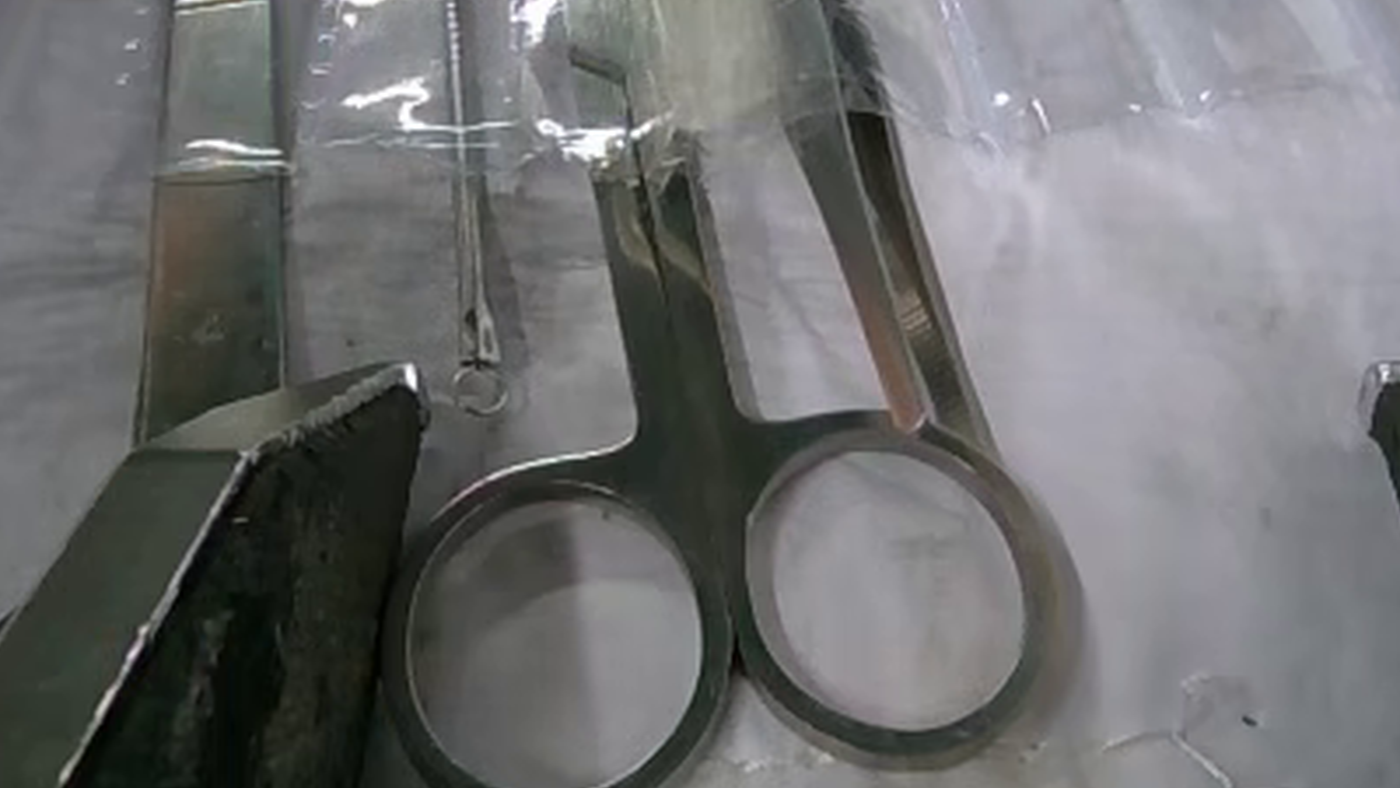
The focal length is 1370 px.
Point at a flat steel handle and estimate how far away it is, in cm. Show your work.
Position in the image: (204, 92)
Opposite edges: (166, 57), (278, 65)
Size in pixels = √((278 − 166)² + (65 − 57)²) = 112 px
Real size ≈ 1.0 cm
Depth = focal length × real size ÷ size in pixels = 1370 × 1.0 ÷ 112 = 12.2 cm
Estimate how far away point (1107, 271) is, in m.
0.109
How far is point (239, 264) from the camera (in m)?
0.108
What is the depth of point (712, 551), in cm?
9.6
